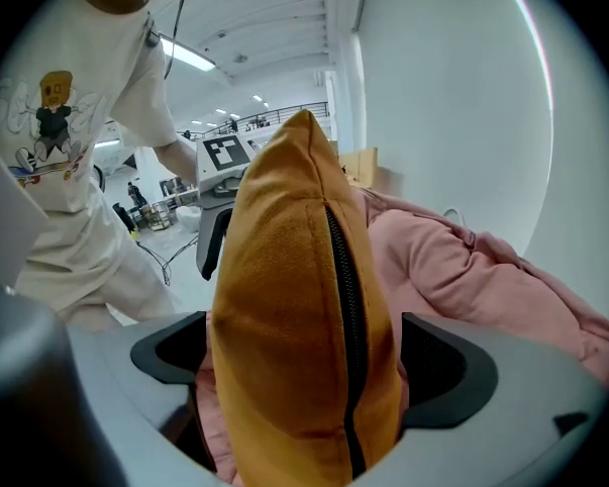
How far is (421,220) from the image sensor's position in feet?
0.71

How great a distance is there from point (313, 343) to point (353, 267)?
4.1cm

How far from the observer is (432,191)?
658mm

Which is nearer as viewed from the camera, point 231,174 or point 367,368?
point 367,368

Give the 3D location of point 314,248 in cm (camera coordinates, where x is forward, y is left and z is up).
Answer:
(7.2, -0.5, -0.2)

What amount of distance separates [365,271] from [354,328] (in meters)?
0.03

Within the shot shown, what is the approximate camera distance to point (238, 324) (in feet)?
0.23

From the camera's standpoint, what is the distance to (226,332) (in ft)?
0.23

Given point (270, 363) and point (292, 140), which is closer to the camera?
point (270, 363)

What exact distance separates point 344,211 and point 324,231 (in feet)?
0.07

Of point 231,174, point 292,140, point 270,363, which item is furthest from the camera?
point 231,174

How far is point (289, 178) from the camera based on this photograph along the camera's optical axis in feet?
0.27

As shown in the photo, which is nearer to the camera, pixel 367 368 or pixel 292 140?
pixel 367 368

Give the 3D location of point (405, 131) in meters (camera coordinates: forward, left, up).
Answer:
(0.770, -0.680, 0.742)

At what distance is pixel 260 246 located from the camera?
0.07 metres

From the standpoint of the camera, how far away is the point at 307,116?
0.09m

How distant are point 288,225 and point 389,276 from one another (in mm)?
228

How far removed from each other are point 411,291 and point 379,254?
0.08 meters

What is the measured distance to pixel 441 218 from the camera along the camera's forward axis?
200mm

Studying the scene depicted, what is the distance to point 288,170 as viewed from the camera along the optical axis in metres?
0.09

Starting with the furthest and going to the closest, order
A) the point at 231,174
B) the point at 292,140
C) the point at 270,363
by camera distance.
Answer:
the point at 231,174
the point at 292,140
the point at 270,363

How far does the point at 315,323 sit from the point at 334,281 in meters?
0.02

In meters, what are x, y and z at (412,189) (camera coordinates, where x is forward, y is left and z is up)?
(0.840, -0.704, 0.347)
